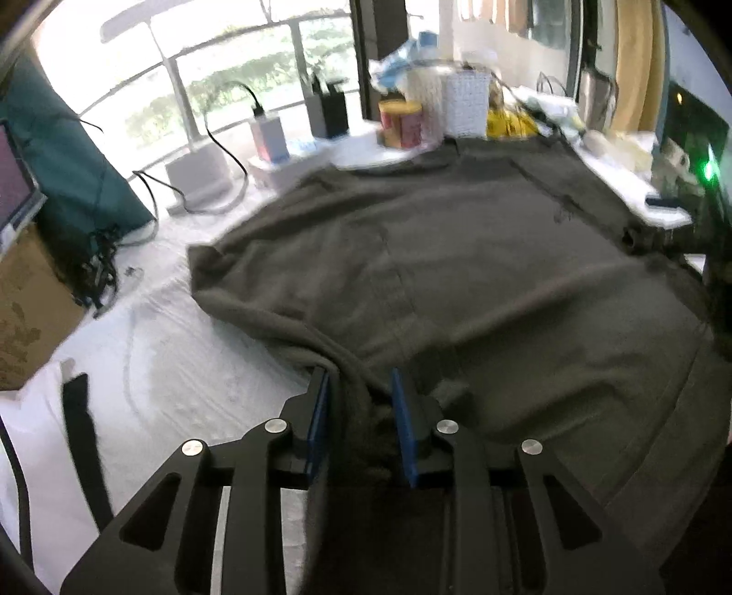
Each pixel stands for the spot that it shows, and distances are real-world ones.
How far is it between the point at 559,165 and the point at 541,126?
0.137m

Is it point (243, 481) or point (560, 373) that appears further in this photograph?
point (560, 373)

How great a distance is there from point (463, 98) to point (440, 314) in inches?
11.73

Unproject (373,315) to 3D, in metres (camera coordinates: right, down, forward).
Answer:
(0.007, 0.010, 0.176)

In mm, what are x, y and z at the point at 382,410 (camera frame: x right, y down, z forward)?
(10, 57, 137)

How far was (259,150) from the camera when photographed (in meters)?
0.301

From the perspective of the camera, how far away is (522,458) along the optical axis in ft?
0.193

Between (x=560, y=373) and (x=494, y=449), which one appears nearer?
(x=494, y=449)

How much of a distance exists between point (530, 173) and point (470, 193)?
0.334 ft

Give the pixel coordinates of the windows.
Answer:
(256,87)

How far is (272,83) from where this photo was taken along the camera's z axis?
4.360 ft

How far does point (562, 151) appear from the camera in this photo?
11.71 inches

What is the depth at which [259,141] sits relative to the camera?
0.942 ft

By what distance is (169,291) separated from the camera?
0.207m

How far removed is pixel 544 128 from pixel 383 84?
287mm

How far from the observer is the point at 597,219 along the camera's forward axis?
0.221 m

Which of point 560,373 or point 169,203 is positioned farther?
point 169,203

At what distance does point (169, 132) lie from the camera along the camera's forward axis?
1.190 meters
